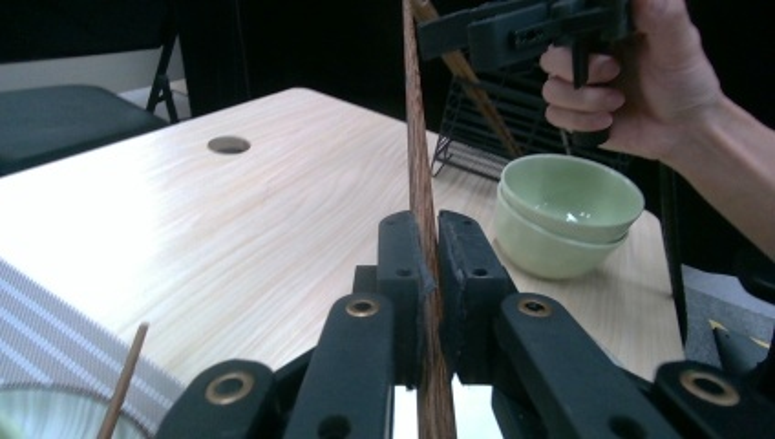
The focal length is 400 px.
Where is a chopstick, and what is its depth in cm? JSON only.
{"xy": [125, 379], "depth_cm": 19.8}
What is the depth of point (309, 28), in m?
1.325
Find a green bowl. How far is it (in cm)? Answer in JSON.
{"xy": [552, 256], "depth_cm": 34.2}
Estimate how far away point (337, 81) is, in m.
1.370
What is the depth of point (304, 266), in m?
0.340
